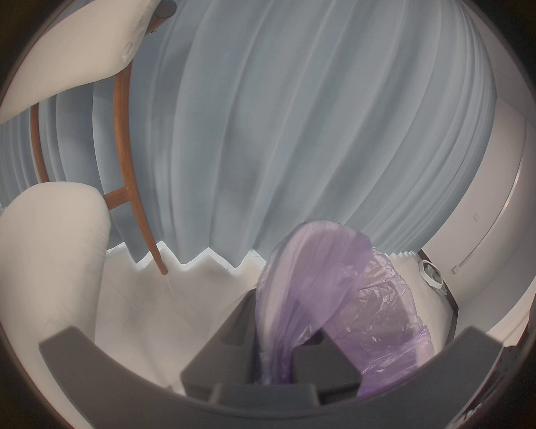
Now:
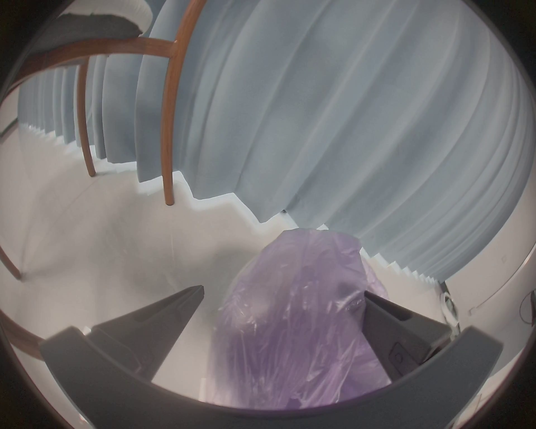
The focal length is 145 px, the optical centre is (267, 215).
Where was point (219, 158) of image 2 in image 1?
[191, 236]
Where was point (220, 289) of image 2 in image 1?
[220, 323]
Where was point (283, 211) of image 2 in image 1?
[252, 250]
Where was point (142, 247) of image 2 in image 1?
[160, 312]
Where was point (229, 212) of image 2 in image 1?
[210, 264]
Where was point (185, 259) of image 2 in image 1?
[191, 311]
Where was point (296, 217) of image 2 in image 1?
[261, 254]
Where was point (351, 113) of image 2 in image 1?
[281, 179]
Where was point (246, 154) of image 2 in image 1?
[210, 223]
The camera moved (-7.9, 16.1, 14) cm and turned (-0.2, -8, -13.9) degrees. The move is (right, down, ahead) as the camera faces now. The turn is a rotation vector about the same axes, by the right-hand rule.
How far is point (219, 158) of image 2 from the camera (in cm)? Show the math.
In image 1: (191, 236)
Lens distortion: too large to triangulate
Depth ≈ 35.3 cm
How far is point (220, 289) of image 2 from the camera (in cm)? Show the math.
In image 1: (220, 323)
Lens distortion: too large to triangulate
Depth ≈ 30.0 cm
